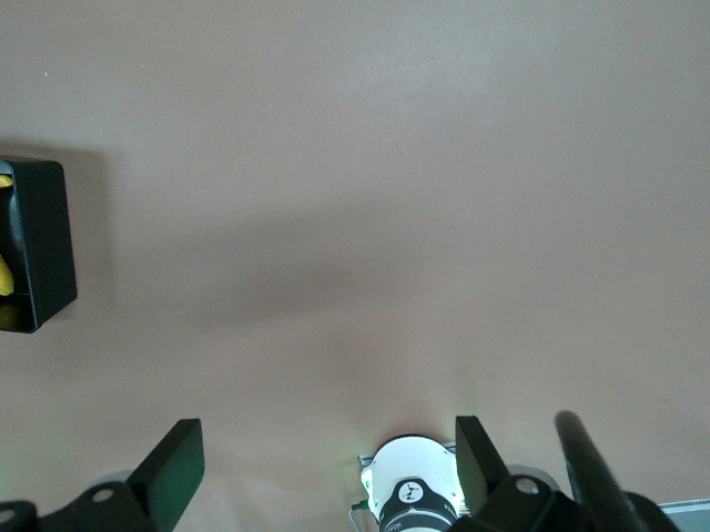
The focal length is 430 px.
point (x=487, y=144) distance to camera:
593 millimeters
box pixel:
(x=39, y=237)
